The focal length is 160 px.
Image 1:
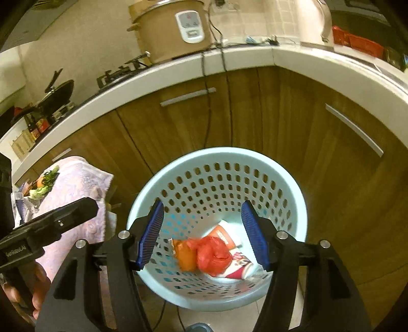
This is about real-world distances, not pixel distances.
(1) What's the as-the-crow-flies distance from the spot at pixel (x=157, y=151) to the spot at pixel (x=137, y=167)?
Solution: 0.103 metres
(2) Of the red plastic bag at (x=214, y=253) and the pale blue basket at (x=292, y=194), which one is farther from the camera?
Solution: the red plastic bag
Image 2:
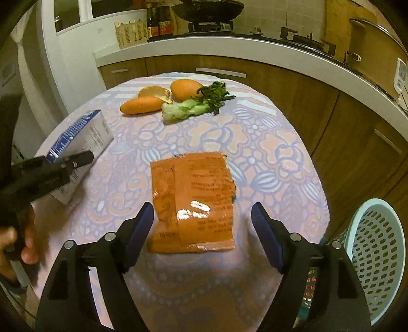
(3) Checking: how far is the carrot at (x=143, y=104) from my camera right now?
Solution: 0.234 metres
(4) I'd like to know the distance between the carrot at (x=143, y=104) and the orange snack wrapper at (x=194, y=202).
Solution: 0.196 metres
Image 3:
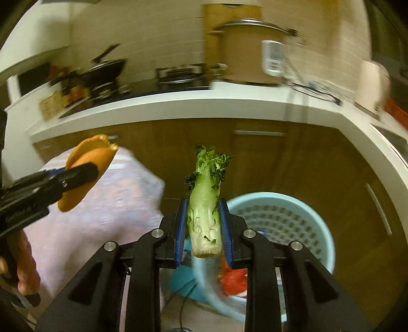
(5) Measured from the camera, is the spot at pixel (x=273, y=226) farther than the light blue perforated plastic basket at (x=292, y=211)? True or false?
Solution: true
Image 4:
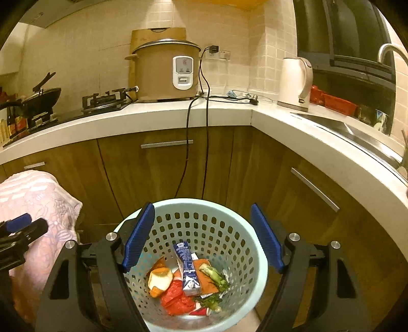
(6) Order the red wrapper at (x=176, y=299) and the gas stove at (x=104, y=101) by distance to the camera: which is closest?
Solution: the red wrapper
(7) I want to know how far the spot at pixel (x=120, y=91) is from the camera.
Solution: 0.561 metres
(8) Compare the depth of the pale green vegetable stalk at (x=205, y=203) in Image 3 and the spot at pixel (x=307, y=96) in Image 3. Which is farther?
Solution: the spot at pixel (x=307, y=96) in Image 3
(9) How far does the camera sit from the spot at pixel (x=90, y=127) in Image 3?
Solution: 0.415 metres
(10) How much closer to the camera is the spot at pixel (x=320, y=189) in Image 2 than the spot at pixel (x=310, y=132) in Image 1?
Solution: 0.151 metres
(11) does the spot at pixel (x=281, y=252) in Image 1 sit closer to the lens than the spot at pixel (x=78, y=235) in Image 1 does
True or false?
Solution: true
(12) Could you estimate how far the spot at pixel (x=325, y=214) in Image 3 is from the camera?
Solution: 0.397 metres
